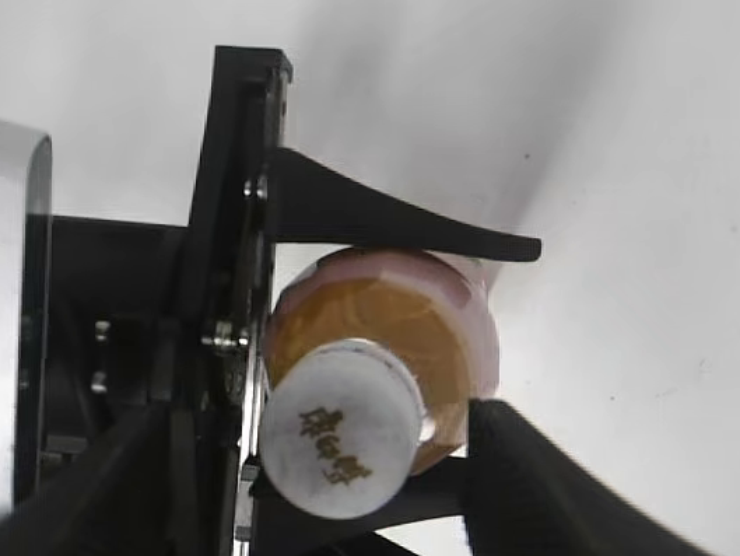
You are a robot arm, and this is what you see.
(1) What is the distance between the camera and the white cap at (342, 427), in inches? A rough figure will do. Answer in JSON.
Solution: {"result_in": 5}
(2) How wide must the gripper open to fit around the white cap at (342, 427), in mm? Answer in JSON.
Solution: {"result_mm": 28}
